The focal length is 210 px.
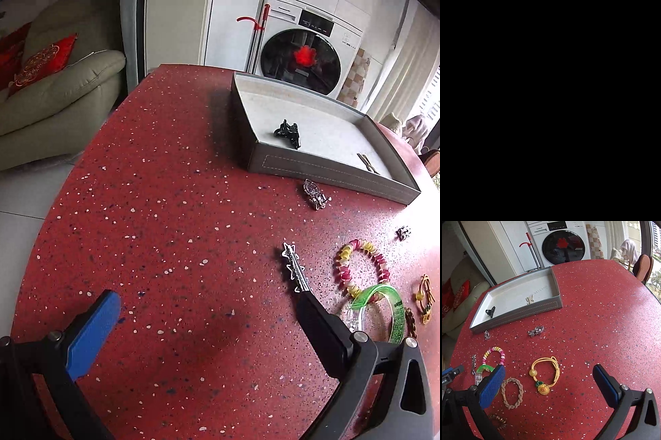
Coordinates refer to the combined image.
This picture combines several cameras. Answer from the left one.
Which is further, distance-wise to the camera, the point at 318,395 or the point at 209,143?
the point at 209,143

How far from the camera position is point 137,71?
2.575 ft

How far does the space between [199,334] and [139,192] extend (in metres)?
0.125

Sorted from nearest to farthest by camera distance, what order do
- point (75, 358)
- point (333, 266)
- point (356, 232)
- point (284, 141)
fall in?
point (75, 358), point (333, 266), point (356, 232), point (284, 141)

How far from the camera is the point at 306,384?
0.105 meters

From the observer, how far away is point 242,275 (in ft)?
0.474

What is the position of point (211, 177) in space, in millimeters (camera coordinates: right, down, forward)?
(-7, -40, 190)

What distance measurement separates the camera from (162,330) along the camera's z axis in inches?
4.61

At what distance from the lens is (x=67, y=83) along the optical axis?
496mm

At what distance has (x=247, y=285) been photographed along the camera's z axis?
141 mm

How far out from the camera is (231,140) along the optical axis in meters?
0.226

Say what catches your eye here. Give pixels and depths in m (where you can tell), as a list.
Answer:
- silver star clip (296, 268): 0.145 m
- pale sofa (45, 102)

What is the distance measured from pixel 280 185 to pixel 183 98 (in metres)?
0.204

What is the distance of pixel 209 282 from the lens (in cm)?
13.9

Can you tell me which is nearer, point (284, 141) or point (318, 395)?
point (318, 395)

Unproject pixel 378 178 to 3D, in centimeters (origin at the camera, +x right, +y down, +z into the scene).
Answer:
(19.0, -5.2, 19.4)

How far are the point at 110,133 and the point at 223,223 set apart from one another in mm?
177

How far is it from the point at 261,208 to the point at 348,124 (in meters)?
0.324
